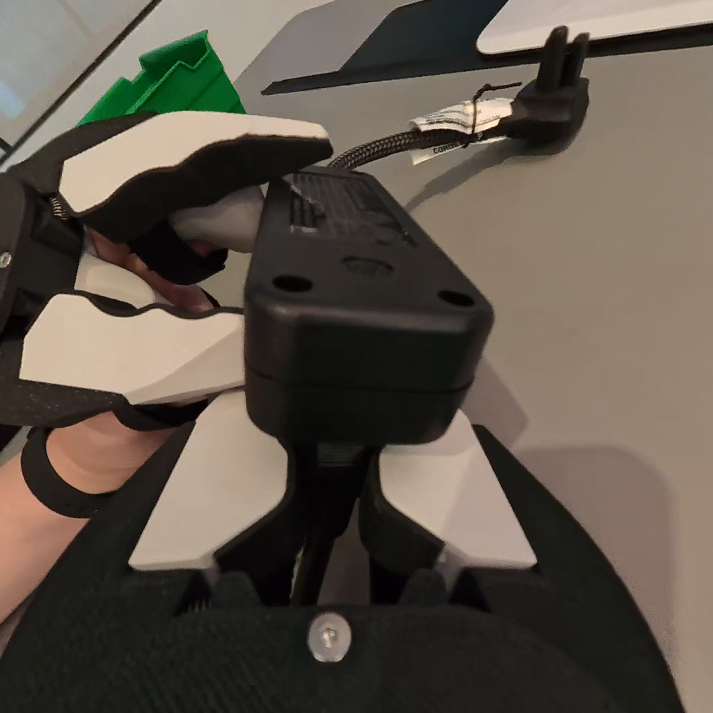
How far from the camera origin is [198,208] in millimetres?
132

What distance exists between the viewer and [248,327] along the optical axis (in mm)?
60

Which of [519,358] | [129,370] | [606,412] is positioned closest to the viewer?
[129,370]

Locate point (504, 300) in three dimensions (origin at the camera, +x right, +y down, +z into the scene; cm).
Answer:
(6.8, -2.5, 18.1)

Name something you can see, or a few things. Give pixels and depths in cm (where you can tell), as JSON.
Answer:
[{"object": "grey table", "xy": [637, 341], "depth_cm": 14.7}, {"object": "black power strip", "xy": [365, 316], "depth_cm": 5.8}, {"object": "black plug", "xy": [339, 454]}]

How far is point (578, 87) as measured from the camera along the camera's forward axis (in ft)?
0.660

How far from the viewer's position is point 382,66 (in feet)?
1.218

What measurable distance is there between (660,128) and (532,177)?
2.15 inches

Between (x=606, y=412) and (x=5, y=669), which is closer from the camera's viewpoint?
(x=5, y=669)

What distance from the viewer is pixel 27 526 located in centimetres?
21.0

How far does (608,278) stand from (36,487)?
0.306m

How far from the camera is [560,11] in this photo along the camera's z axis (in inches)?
10.75

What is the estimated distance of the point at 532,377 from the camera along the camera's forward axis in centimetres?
15.7

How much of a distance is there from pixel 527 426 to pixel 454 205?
142mm

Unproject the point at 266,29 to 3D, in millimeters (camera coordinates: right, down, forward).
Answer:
(-601, -2132, 2547)

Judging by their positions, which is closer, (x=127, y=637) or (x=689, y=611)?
(x=127, y=637)

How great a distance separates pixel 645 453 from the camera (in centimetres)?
12.7

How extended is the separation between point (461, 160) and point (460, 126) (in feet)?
0.167
